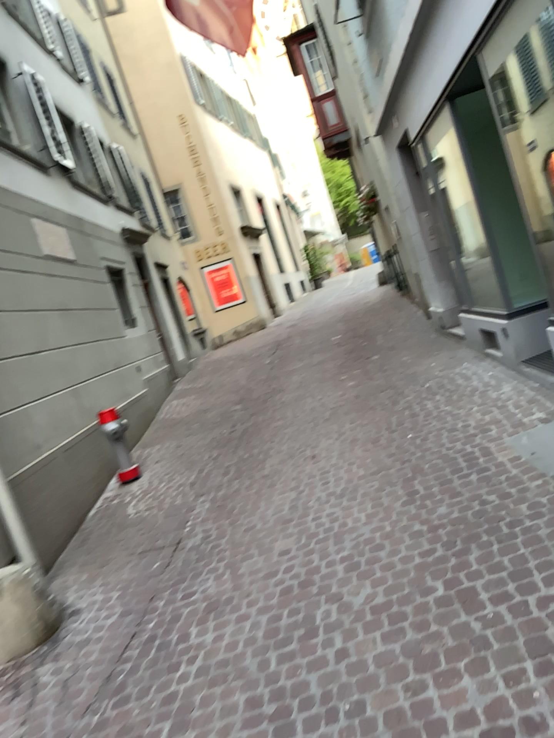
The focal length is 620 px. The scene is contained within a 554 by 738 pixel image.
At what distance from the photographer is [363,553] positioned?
322cm

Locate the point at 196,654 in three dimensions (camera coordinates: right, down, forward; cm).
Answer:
(-39, 137, 295)

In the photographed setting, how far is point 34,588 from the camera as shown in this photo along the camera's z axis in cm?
369

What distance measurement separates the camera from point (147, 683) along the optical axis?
2895 mm

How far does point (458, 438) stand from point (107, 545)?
274cm

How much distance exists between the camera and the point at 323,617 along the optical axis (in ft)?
9.21

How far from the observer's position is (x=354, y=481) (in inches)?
168

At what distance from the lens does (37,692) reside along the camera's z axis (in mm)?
3127

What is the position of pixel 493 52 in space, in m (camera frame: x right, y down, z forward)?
(1.33, -1.95, 3.82)

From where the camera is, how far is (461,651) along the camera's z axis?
2.24 metres

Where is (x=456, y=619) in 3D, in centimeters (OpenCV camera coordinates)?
(69, 99, 241)

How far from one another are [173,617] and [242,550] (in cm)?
63

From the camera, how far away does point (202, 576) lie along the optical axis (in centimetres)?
372

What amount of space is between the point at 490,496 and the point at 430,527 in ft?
1.24

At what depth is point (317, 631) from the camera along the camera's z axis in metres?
2.72
